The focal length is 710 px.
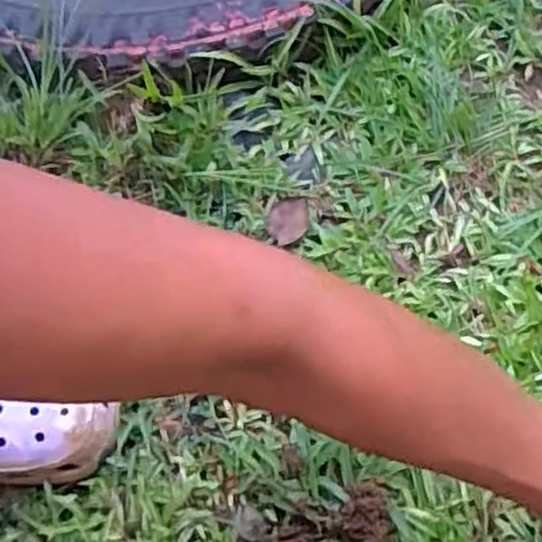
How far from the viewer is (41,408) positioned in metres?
0.533

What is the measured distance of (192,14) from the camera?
64.6 centimetres

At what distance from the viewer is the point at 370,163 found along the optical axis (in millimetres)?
638

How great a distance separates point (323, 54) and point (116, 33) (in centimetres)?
19.2

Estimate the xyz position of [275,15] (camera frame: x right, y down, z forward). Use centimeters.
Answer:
(0.4, -23.3, 63.3)

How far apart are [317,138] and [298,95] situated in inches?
1.74

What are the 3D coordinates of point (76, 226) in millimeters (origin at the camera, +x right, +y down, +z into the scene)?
(-60, -15, 227)

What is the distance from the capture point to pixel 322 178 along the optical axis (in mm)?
638

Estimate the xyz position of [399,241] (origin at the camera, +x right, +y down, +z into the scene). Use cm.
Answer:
(11.1, -2.6, 60.5)

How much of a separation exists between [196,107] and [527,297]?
32.7cm

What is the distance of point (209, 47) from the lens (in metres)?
0.631

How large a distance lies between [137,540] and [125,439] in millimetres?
68

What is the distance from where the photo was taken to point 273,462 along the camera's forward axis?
527 mm

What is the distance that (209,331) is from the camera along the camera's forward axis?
9.55 inches

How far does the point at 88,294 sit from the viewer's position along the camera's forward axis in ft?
0.730

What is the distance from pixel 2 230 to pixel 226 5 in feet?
1.626

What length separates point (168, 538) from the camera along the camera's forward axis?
0.518 meters
